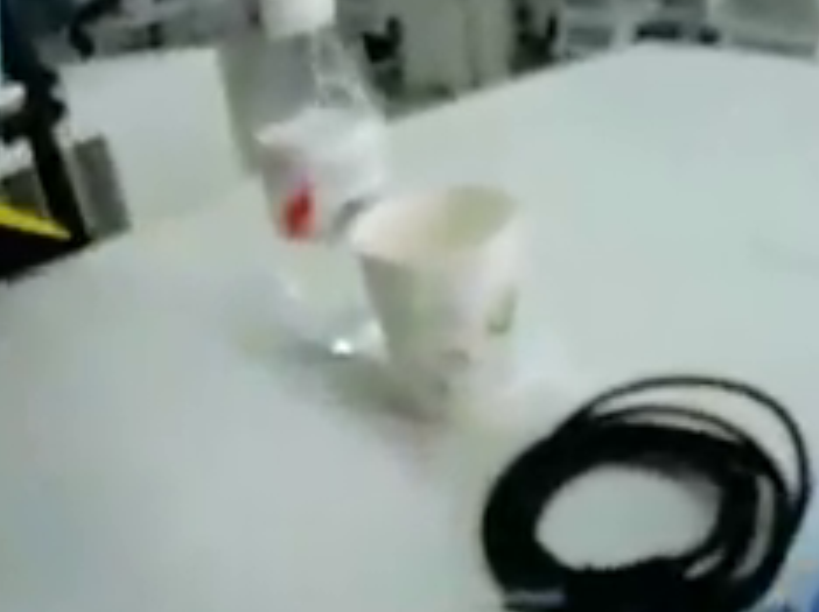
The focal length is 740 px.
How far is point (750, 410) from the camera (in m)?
0.29
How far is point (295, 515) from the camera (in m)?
0.27
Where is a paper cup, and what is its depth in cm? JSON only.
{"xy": [439, 365], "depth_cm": 28.9}
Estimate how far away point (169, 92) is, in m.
1.84
